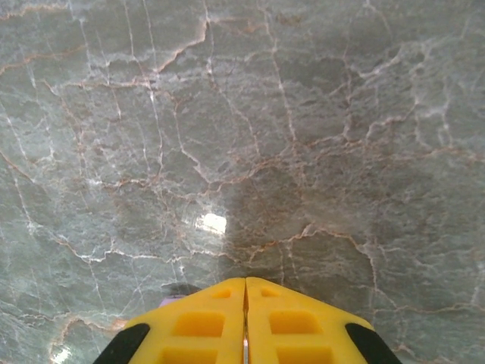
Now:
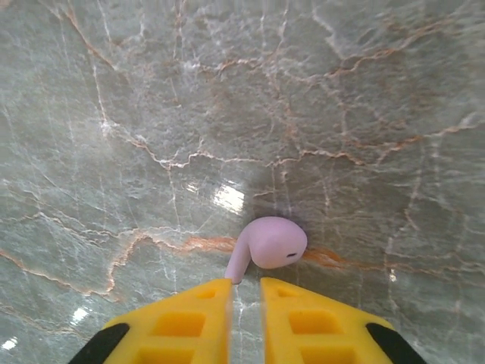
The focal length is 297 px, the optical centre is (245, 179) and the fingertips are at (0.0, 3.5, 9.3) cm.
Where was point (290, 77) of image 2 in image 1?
[173, 194]
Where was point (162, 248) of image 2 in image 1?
[93, 329]
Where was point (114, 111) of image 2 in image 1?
[36, 214]
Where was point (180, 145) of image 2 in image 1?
[96, 244]
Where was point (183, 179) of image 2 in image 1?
[102, 271]
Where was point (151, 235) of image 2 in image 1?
[82, 318]
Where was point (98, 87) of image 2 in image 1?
[20, 195]
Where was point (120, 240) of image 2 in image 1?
[56, 322]
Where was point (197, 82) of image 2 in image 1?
[102, 195]
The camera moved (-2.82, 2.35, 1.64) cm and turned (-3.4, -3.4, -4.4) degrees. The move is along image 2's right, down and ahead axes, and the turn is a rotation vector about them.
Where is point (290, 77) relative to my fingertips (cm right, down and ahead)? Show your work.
Same point in image 1: (173, 194)
Lens distortion: small
With the camera's turn undone = (173, 194) rotated by (3.4, 3.4, 4.4) degrees = (191, 171)
Disparity in x = 191 − 290 = -99 px
Pixels from centre = 191 − 245 = -54 px
Depth = (focal length × move right − pixels from centre × move ahead) / disparity = (297 × (-2.82) − (-54) × 1.64) / (-99) = (-837.54 − (-88.56)) / (-99) = -748.98 / (-99) = 7.6 cm
Right of the camera = (x − centre x) × depth / focal length = (290 − 245) × 7.6 / 297 = 1.2 cm
Down from the camera = (y − centre y) × depth / focal length = (77 − 179) × 7.6 / 297 = -2.6 cm
Offset = (right, down, depth) − fingertips = (1.2, -2.6, 7.6) − (0.0, 3.5, 9.3) = (1.2, -6.1, -1.7) cm
Would closing now pinch that exact spot? no
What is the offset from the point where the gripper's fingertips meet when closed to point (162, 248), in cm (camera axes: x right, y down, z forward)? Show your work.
Same point in image 1: (93, 329)
Lens distortion: small
With the camera's turn undone = (93, 329) rotated by (3.4, 3.4, 4.4) degrees = (108, 293)
Disparity in x = 108 − 162 = -54 px
Pixels from centre = 108 − 245 = -137 px
Depth = (focal length × move right − pixels from centre × move ahead) / disparity = (297 × (-2.82) − (-137) × 1.64) / (-54) = (-837.54 − (-224.68)) / (-54) = -612.86 / (-54) = 11.3 cm
Right of the camera = (x − centre x) × depth / focal length = (162 − 245) × 11.3 / 297 = -3.2 cm
Down from the camera = (y − centre y) × depth / focal length = (248 − 179) × 11.3 / 297 = 2.6 cm
Offset = (right, down, depth) − fingertips = (-3.2, 2.6, 11.3) − (0.0, 3.5, 9.3) = (-3.2, -0.9, 2.0) cm
Would closing now pinch that exact spot? no
